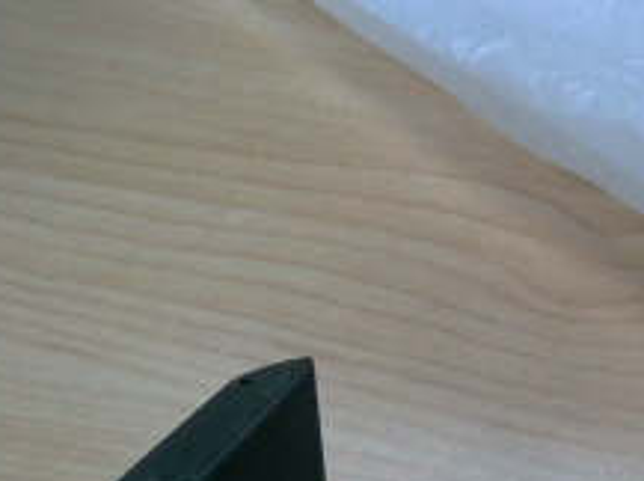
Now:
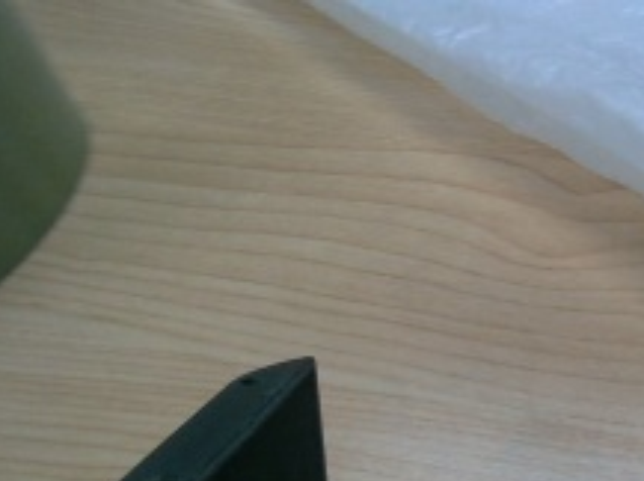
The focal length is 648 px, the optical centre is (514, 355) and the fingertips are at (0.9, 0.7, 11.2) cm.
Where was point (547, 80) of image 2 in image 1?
[584, 107]
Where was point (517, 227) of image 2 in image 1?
[537, 268]
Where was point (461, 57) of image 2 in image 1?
[484, 74]
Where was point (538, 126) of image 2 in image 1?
[572, 157]
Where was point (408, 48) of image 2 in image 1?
[422, 59]
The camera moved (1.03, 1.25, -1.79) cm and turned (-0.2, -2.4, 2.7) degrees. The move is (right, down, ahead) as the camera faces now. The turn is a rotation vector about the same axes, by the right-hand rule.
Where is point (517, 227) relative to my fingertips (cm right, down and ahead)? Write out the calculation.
Same point in image 1: (537, 268)
Lens distortion: small
Corrected for the turn = (537, 268) rotated by (0.2, 2.4, -2.7) degrees = (560, 264)
Shift in x = 560 - 517 = 43 px
Pixels from centre = 560 - 514 = 46 px
Depth = (focal length * move right - pixels from centre * move ahead) / shift = (648 * 1.03 - 46 * (-1.79)) / 43 = (667.44 - (-82.34)) / 43 = 749.78 / 43 = 17.4 cm
Right of the camera = (x - centre x) * depth / focal length = (517 - 514) * 17.4 / 648 = 0.1 cm
Down from the camera = (y - centre y) * depth / focal length = (227 - 355) * 17.4 / 648 = -3.4 cm
Offset = (right, down, depth) - fingertips = (0.1, -3.4, 17.4) - (0.9, 0.7, 11.2) = (-0.8, -4.1, 6.2) cm
Would closing now pinch that exact spot? no
